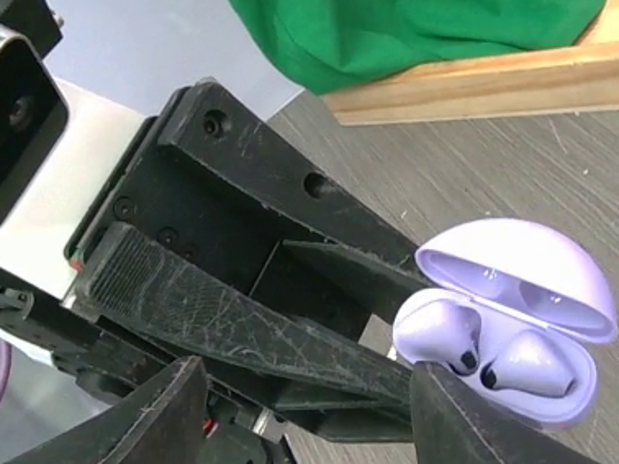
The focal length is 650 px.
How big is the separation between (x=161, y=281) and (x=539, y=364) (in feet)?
0.304

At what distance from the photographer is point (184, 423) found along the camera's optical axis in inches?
4.86

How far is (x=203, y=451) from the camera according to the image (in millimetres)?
478

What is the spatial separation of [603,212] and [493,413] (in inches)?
14.70

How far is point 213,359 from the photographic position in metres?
0.184

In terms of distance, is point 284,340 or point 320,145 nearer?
point 284,340

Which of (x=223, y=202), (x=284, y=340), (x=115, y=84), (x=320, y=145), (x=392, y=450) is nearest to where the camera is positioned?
(x=284, y=340)

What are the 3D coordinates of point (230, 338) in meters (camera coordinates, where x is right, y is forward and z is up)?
(-0.021, 0.165, -0.028)

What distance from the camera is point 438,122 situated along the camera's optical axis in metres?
0.556

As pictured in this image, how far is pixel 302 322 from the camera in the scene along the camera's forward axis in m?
0.168

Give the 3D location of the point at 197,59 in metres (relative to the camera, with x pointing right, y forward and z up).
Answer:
(-0.115, 0.680, 0.175)

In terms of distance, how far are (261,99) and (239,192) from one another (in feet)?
1.844

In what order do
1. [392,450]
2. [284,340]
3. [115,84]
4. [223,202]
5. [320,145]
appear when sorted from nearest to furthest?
[284,340], [223,202], [392,450], [320,145], [115,84]

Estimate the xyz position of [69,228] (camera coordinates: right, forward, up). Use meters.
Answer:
(-0.066, 0.179, 0.001)

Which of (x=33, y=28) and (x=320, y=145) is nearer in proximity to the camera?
(x=33, y=28)

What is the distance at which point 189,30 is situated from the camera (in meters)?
0.660

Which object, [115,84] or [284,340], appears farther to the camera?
[115,84]

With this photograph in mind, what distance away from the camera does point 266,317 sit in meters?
0.167

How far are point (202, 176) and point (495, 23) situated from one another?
441mm

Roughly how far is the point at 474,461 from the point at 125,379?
1.122ft

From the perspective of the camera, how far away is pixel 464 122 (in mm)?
540

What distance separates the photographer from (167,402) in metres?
0.111

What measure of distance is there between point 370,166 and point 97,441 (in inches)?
19.38
